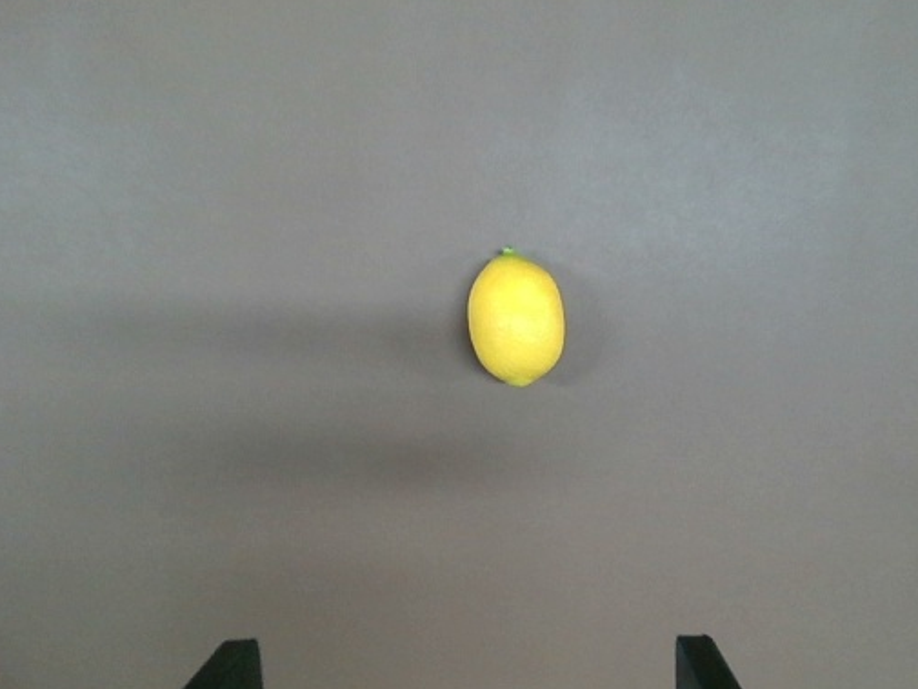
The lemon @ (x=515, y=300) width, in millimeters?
About 76 millimeters

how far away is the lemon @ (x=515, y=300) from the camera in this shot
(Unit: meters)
About 0.454 meters

